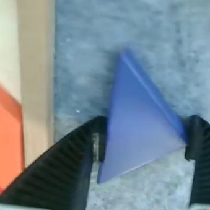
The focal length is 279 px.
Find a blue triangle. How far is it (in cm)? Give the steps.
Location: (132, 104)
Endpoints: (108, 115), (184, 126)
Size in the image = sqrt((184 - 108)^2 + (126 - 115)^2) = 77 px
Physical size: about 3.0 cm
Depth = focal length * physical size / size in the image = 279 * 3.0 / 77 = 10.9 cm
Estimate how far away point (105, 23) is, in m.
0.098
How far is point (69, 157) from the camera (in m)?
0.095
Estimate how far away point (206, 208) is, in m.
0.075
